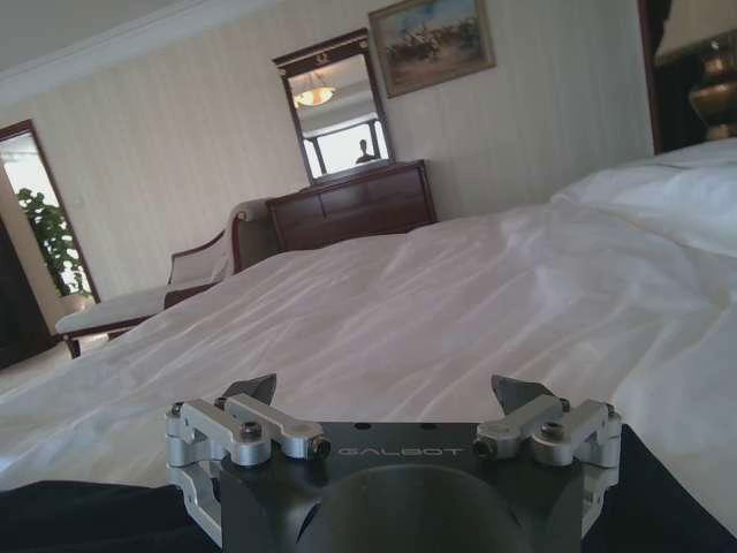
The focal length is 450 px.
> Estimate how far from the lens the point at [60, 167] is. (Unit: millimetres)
around 4038 mm
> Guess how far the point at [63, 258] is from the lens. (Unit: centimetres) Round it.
around 451 cm
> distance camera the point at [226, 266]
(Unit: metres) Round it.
around 3.26 m
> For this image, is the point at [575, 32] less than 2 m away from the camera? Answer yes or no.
no
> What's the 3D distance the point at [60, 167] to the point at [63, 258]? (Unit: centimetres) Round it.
around 97 cm
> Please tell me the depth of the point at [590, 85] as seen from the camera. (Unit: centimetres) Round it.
around 314 cm
